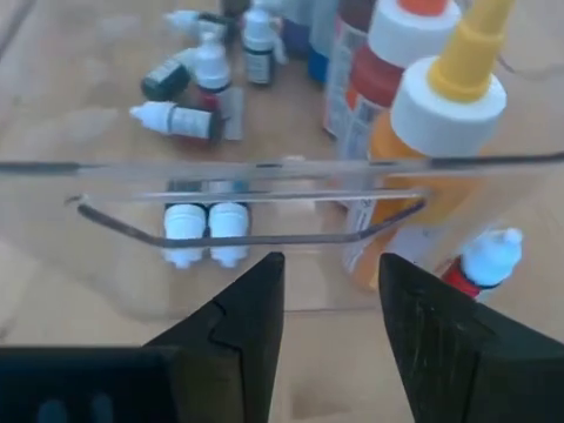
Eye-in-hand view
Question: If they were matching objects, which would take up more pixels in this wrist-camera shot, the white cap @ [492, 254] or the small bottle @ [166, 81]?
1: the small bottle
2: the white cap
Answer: 2

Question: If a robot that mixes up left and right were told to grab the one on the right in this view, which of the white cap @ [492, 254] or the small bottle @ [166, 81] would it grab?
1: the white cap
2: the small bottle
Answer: 2

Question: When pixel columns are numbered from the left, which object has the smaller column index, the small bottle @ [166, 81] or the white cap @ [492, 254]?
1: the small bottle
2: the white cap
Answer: 1

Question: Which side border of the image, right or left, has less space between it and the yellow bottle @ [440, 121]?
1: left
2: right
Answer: 2

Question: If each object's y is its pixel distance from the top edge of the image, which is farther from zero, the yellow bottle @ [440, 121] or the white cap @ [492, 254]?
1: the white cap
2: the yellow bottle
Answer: 1

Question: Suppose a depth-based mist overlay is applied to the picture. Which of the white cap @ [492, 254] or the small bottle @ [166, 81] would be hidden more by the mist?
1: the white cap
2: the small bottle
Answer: 2

